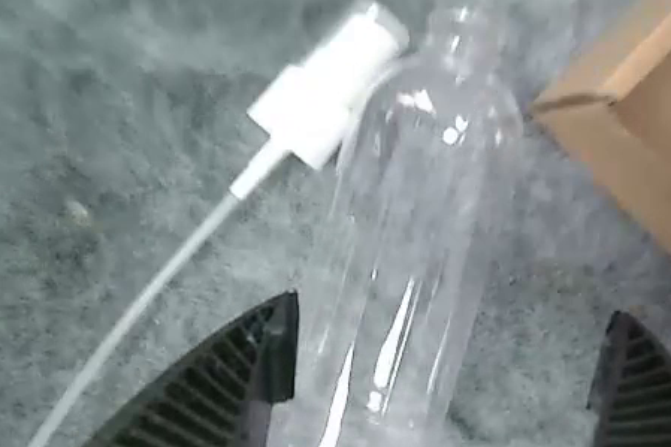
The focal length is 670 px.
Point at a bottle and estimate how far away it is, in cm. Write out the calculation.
Location: (395, 277)
Edge pixels: (329, 214), (489, 265)
Span in pixels = √((489 - 329)² + (265 - 214)²) = 168 px
Actual span ≈ 4.7 cm
Distance = focal length × actual span / span in pixels = 670 × 4.7 / 168 = 18.7 cm
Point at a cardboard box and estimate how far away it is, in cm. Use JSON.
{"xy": [668, 112], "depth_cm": 18.5}
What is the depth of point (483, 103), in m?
0.184
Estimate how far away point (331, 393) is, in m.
0.188
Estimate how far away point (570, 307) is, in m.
0.188
